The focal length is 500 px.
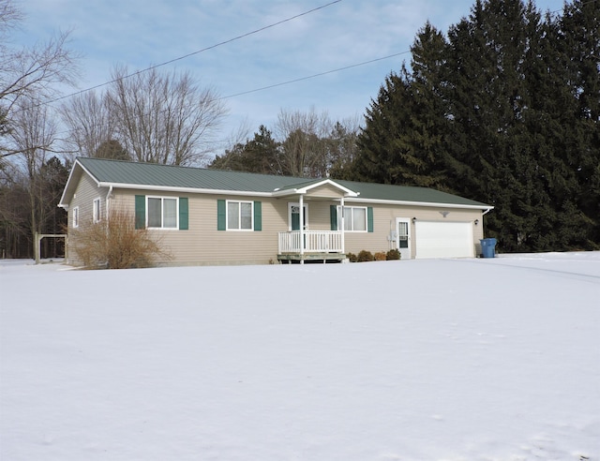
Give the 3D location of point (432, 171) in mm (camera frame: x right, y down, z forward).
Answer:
(9090, -4079, 34469)

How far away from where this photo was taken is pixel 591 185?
88.3 feet

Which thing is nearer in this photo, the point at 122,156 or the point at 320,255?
the point at 320,255

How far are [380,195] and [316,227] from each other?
3.81 metres

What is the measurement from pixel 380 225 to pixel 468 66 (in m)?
16.2

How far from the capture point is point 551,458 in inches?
99.7

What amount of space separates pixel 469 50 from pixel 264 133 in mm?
18205

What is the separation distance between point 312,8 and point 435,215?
458 inches

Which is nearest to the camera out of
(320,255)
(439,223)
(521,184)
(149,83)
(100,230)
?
(100,230)

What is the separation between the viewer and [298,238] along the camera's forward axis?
1941 cm

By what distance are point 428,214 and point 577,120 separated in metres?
11.3

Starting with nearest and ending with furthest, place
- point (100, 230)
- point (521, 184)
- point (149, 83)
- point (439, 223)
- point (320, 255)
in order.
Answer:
point (100, 230) → point (320, 255) → point (439, 223) → point (521, 184) → point (149, 83)

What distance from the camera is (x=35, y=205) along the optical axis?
1471 inches

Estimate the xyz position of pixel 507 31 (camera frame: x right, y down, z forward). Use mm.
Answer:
(13166, -12631, 31891)

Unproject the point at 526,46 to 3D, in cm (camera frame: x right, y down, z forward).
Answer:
(1433, -1166, 3184)

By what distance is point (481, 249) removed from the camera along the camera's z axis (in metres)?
25.3

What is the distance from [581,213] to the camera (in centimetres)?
2750

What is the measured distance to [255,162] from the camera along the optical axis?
4250 centimetres

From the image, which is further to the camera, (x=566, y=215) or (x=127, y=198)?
(x=566, y=215)

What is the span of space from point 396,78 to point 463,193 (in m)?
10.7

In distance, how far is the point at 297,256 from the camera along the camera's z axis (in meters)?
19.1

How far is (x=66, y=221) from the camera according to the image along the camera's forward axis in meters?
37.4

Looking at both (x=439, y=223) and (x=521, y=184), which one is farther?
(x=521, y=184)
